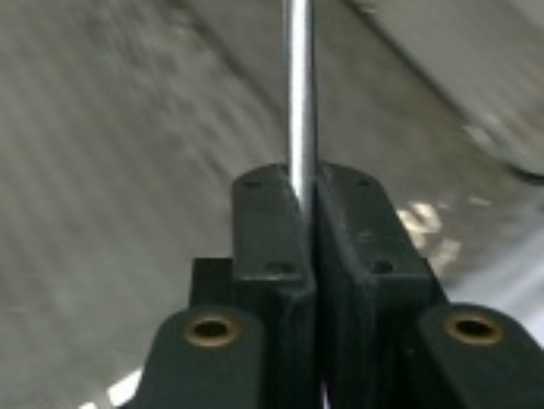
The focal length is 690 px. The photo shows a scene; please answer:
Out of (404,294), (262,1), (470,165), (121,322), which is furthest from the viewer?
(262,1)

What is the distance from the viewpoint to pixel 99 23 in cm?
27.7

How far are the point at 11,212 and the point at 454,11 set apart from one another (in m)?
0.229

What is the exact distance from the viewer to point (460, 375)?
0.213 feet

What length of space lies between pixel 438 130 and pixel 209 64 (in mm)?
73

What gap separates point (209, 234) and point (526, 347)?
0.186m

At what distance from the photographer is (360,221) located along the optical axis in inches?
3.54

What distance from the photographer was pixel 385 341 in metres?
0.078

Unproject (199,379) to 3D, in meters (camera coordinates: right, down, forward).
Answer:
(-0.007, 0.016, 0.065)

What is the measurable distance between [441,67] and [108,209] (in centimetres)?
16.6

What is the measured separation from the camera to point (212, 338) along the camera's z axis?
0.072 m

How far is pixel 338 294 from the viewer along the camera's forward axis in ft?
0.274

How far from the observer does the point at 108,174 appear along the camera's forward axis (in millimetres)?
255

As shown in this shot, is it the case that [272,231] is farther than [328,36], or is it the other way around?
[328,36]

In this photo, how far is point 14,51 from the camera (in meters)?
0.280

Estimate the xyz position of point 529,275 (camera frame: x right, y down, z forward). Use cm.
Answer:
(9.7, 2.7, 26.4)

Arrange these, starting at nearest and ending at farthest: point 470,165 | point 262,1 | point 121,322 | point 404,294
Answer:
point 404,294 → point 470,165 → point 121,322 → point 262,1

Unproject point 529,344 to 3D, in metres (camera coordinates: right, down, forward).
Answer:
(0.026, 0.014, 0.070)

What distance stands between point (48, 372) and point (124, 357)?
0.93 inches

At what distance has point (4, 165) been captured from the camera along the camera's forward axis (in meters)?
0.250

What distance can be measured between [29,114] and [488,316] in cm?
22.8

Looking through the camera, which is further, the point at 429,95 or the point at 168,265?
the point at 168,265

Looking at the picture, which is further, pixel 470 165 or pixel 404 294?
pixel 470 165
